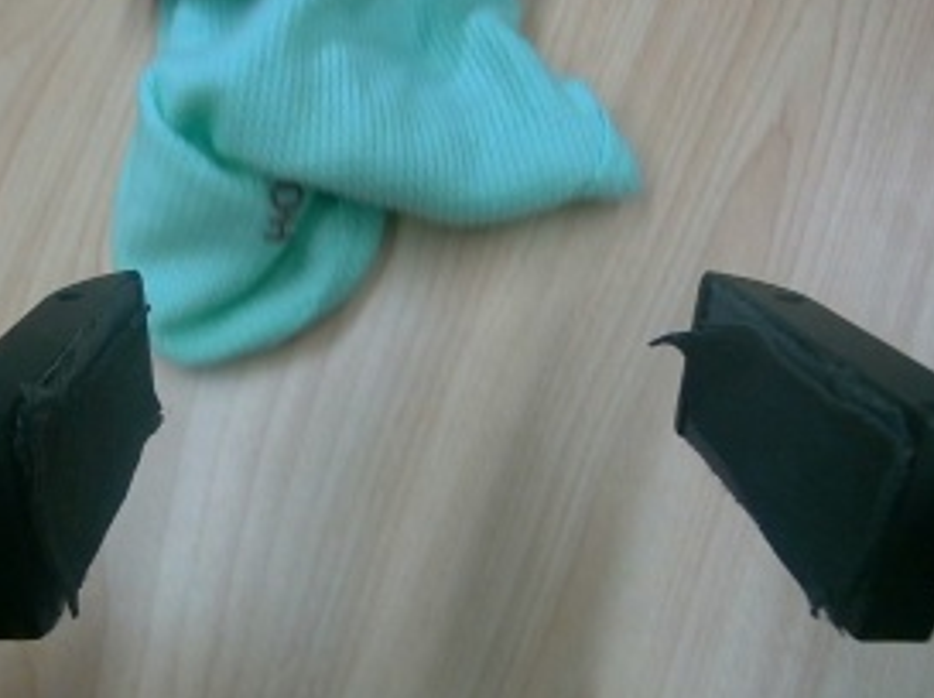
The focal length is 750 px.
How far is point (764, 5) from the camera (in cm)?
19.1
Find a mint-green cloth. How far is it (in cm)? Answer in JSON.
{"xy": [354, 97], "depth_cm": 16.6}
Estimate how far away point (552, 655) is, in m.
0.17
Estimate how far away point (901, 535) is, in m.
0.07
